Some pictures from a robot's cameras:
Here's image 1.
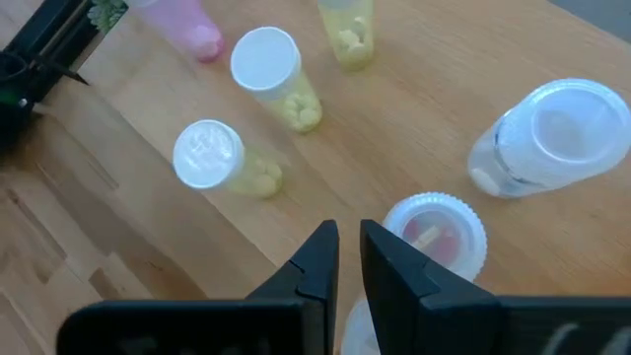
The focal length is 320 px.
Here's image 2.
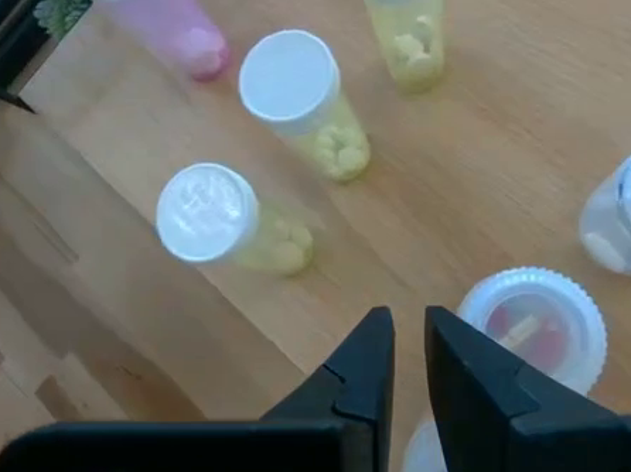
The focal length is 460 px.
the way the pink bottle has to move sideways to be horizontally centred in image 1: right.
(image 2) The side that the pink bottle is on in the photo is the left.
